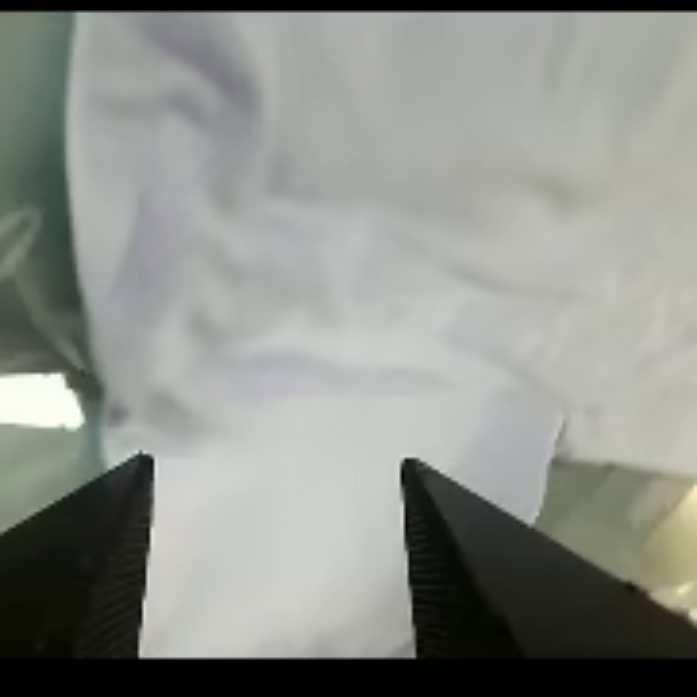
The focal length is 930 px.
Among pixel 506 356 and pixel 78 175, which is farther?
pixel 506 356

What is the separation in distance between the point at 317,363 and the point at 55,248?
82mm

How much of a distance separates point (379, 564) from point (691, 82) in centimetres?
17.7

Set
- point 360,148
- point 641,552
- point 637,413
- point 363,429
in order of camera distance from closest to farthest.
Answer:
1. point 360,148
2. point 363,429
3. point 637,413
4. point 641,552

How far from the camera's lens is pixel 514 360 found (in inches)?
11.26

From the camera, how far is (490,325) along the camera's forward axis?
0.263 metres

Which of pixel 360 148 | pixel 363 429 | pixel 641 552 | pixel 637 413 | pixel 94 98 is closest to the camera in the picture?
pixel 94 98

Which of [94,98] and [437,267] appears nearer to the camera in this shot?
[94,98]

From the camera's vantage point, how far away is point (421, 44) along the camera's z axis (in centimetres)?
17.8

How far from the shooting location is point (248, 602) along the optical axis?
272mm

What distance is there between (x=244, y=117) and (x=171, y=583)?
130mm

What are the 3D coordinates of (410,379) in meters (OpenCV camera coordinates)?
(0.016, 0.008, 0.250)

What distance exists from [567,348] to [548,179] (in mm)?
85

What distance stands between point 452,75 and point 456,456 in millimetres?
145

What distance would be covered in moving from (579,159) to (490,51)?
0.192ft

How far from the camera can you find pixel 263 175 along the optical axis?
0.564 feet

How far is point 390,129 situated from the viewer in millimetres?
187

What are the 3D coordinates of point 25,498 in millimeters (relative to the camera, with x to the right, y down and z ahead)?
(-64, 30, 181)

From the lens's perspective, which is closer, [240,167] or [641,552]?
[240,167]

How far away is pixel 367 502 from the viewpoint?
28.2 centimetres

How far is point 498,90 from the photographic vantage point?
0.202 meters

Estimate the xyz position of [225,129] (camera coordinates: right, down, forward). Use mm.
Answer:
(-21, -38, 159)

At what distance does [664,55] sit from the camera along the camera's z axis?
0.239 meters
